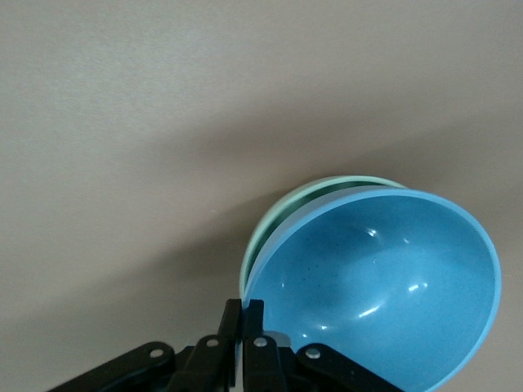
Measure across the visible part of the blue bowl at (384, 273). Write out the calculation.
Physical size ≈ 12.4 cm
Opposite edges: (269, 238), (494, 320)
Size in the image = √((494 - 269)² + (320 - 238)²) = 239 px
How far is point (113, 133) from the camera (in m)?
0.204
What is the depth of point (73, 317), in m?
0.238
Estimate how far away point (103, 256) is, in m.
0.227
